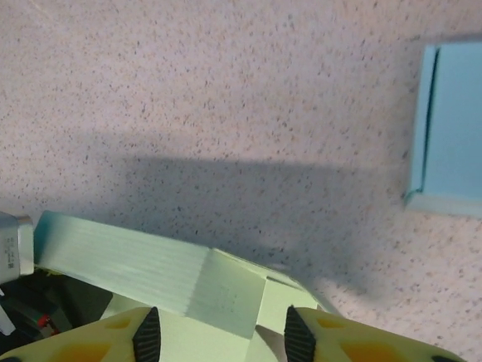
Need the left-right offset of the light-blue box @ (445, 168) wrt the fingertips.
Right 13.9 centimeters.
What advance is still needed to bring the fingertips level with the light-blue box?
12.1 centimeters.
